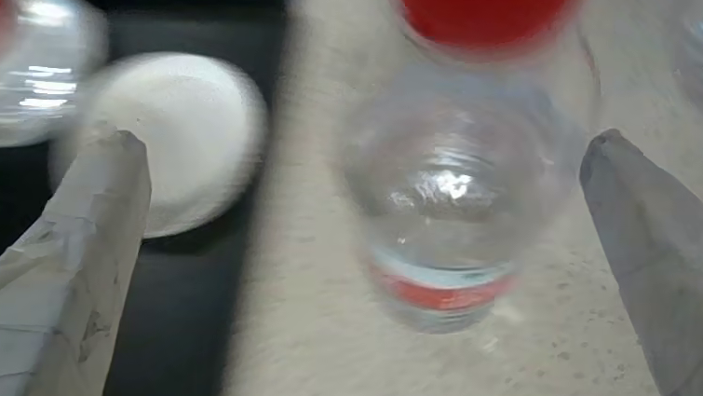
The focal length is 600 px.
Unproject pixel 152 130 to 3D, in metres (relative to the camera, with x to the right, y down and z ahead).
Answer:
(-0.110, -0.037, 0.323)

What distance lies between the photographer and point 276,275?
0.958 ft

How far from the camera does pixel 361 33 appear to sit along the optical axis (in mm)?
341

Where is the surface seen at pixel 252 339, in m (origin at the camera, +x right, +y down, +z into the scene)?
(-0.047, 0.067, 0.281)

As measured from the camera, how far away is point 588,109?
310mm

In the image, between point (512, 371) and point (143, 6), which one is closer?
point (512, 371)

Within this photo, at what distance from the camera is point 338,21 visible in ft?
1.14

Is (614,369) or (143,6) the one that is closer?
(614,369)

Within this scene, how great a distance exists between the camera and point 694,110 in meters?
0.31

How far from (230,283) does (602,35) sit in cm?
23.4

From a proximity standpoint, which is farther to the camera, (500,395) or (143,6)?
(143,6)

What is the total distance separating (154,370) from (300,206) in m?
0.11

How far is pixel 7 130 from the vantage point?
1.056ft

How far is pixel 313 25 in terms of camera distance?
0.35 meters

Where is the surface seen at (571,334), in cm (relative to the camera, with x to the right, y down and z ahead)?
(9.7, 6.1, 27.1)

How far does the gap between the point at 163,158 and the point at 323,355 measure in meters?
0.13

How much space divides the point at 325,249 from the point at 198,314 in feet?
0.23

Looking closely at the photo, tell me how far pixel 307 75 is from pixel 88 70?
5.01 inches

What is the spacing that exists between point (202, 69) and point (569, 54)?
19.9cm

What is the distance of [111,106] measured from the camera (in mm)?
330

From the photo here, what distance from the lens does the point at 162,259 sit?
300 mm
